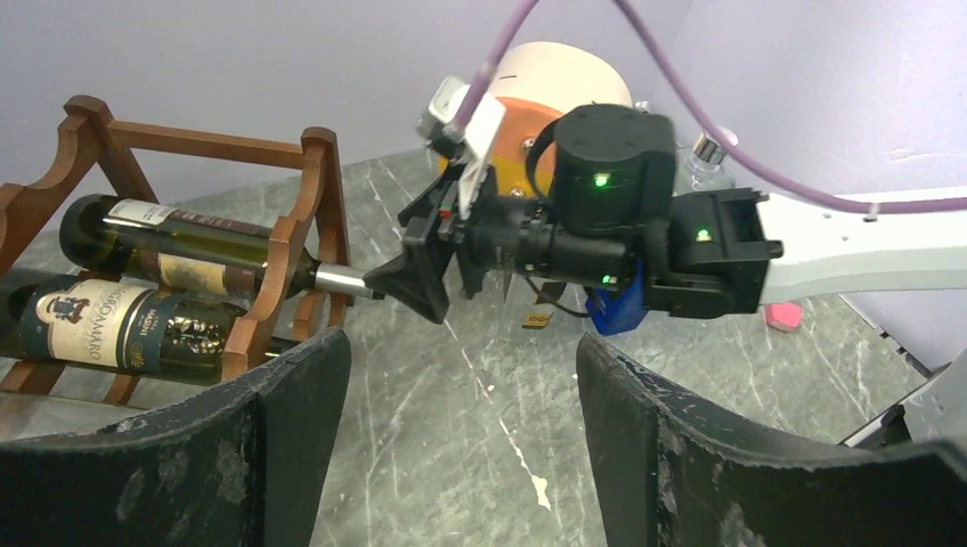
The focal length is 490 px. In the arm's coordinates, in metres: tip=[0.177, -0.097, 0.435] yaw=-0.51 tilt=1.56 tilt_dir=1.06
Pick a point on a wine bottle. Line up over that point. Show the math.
Wine bottle: at (102, 325)
Going straight down, the gripper lands: below the picture
Offset right in the picture ≈ -0.262 m
Offset up in the picture ≈ 0.126 m
Picture right, in the arm's axes = (cos(yaw), sin(yaw)) = (cos(-0.51), sin(-0.51)) = (0.873, -0.488)
Picture up, in the arm's axes = (-sin(yaw), cos(yaw)) = (0.488, 0.873)
Move = offset right × picture right + offset up × picture up = -0.262 × (0.873, -0.488) + 0.126 × (0.488, 0.873) = (-0.167, 0.238) m
Goal = tip + move = (0.177, -0.097) + (-0.167, 0.238) = (0.010, 0.141) m
Length of the move = √((-0.167)² + 0.238²) = 0.291 m
Lined up before the move (within 0.02 m)? 0.291 ≥ 0.02, so no
